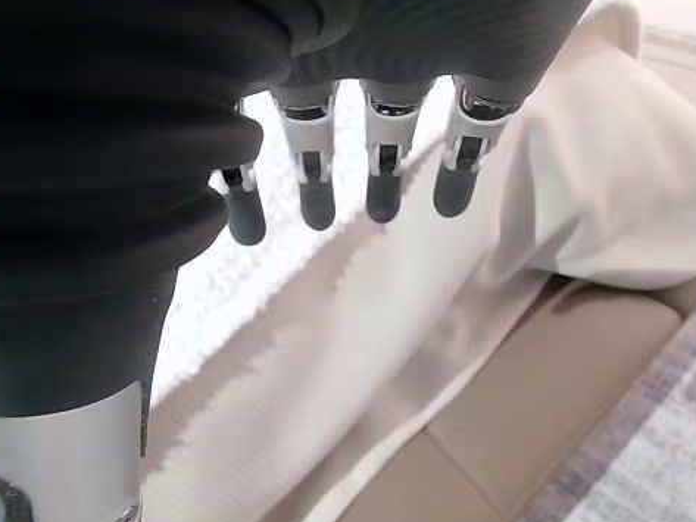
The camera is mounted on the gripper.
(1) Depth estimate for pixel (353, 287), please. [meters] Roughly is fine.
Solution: 0.22 meters
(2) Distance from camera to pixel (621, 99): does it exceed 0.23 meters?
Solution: yes
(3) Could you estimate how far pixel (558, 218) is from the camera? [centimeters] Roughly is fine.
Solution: 28 centimeters
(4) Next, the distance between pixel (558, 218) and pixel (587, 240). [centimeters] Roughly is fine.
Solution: 3 centimeters
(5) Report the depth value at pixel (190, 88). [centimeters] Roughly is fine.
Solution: 5 centimeters
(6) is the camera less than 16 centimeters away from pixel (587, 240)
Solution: no
